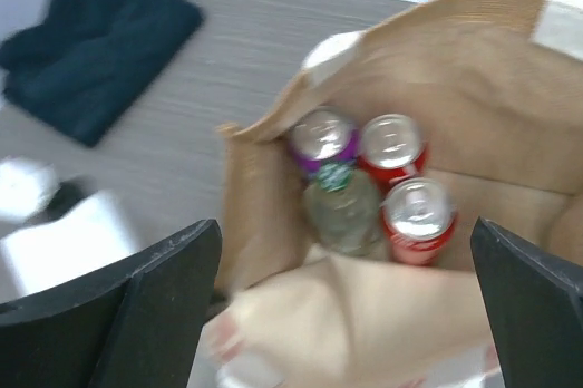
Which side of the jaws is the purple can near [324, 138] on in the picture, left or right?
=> Left.
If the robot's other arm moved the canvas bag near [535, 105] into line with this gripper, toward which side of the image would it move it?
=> Left.
